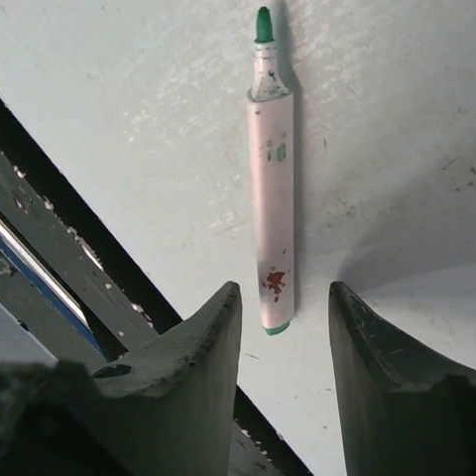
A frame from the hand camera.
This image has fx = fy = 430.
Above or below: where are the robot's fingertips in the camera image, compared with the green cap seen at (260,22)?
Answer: Below.
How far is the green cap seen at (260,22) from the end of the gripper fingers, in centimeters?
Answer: 8.5 cm.
